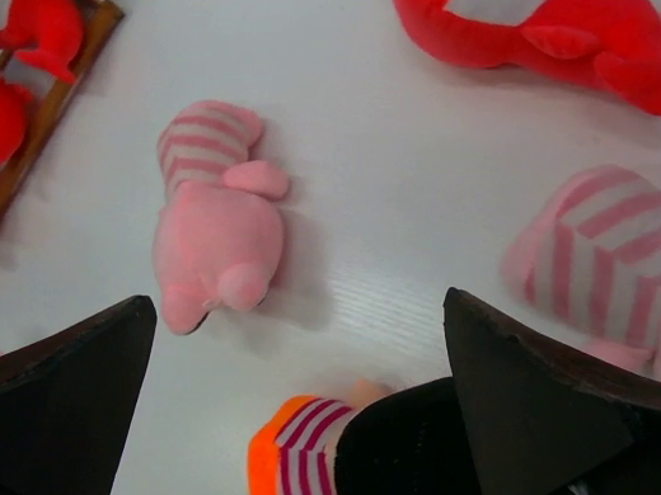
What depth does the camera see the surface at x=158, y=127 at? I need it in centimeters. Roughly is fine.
53
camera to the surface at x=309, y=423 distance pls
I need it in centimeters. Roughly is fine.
30
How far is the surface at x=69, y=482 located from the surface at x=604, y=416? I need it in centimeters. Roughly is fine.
10
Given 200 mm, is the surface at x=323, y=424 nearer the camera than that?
no
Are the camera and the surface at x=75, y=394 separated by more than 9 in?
no
